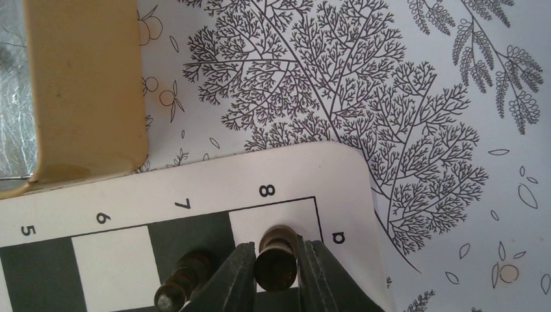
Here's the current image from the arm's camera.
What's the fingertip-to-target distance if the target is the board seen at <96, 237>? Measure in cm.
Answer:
8.8 cm.
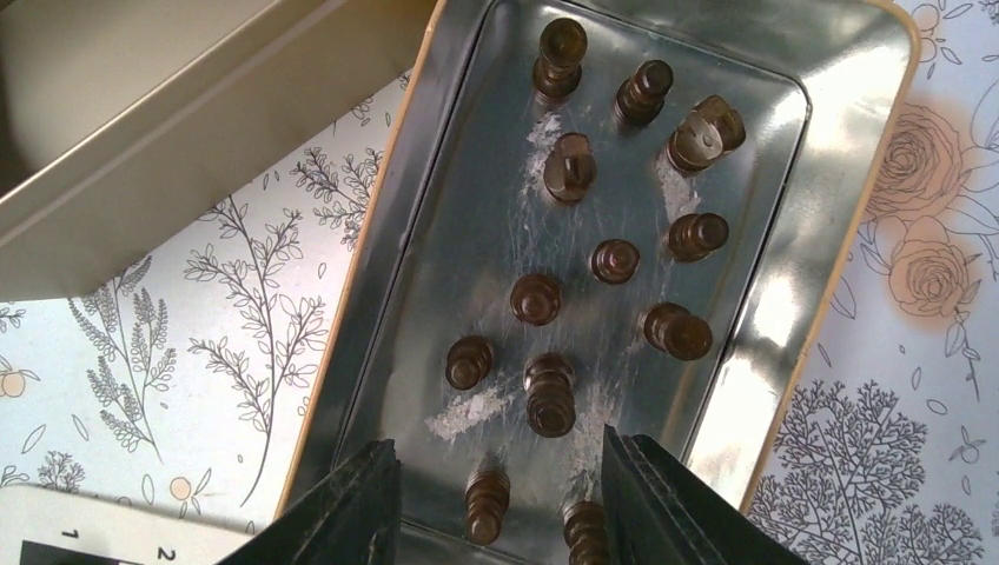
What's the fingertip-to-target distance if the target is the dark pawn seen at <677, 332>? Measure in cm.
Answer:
7.0 cm.
